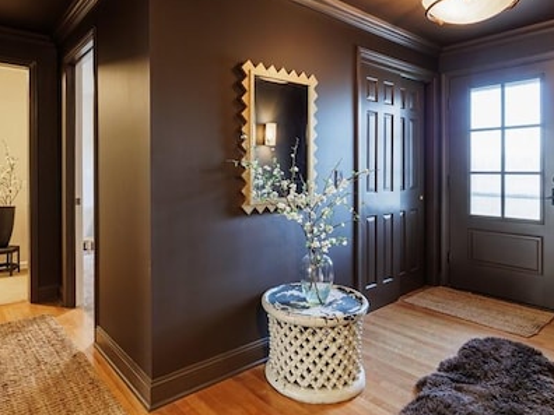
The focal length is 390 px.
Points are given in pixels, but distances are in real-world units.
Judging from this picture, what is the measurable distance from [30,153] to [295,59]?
8.42 feet

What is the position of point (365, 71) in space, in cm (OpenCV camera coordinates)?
(75, -116, 328)

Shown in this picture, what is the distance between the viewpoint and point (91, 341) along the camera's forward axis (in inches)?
113

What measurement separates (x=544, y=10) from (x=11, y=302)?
17.1 feet

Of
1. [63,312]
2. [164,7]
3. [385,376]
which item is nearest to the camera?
[164,7]

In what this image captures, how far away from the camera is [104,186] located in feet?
8.49

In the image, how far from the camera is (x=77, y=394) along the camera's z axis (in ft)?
7.21

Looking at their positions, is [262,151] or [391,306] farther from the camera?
[391,306]

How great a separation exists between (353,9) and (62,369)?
126 inches

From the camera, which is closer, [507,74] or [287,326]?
[287,326]

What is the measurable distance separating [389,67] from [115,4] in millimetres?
2351

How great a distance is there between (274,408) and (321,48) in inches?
93.2

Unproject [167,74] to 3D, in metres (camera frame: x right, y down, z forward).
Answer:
(-0.59, -0.72, 2.04)

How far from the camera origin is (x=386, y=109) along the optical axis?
3531mm

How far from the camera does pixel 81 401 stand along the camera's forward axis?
2135mm

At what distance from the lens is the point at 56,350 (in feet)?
8.88

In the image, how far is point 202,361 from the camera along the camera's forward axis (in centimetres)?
230

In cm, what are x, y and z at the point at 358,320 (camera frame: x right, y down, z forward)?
(45, 61, 225)

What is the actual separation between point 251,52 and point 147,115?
0.81 m

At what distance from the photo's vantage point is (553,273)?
3.51m

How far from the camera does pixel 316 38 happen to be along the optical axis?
282cm

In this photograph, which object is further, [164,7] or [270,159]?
[270,159]

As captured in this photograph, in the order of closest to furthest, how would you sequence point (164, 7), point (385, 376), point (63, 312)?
point (164, 7) < point (385, 376) < point (63, 312)
